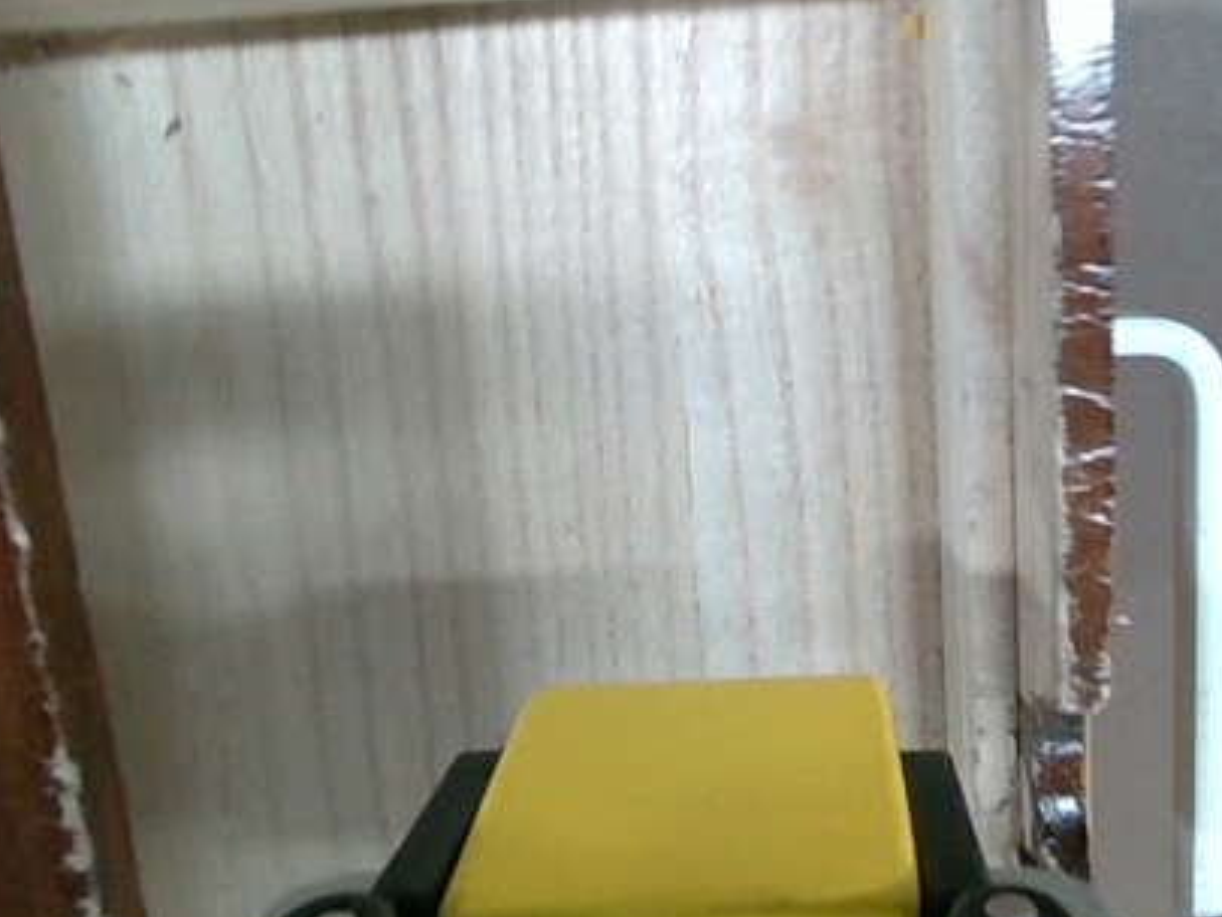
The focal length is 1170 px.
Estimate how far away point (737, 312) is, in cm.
25.1
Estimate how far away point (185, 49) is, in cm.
24.3
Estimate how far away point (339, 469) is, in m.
0.259
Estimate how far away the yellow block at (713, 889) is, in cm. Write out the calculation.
True size ~ 4.8 cm
Opposite edges: (451, 889), (915, 889)
Size in the image = 915 - 451 = 464 px
Depth = focal length * true size / size in the image = 1170 * 4.8 / 464 = 12.1 cm
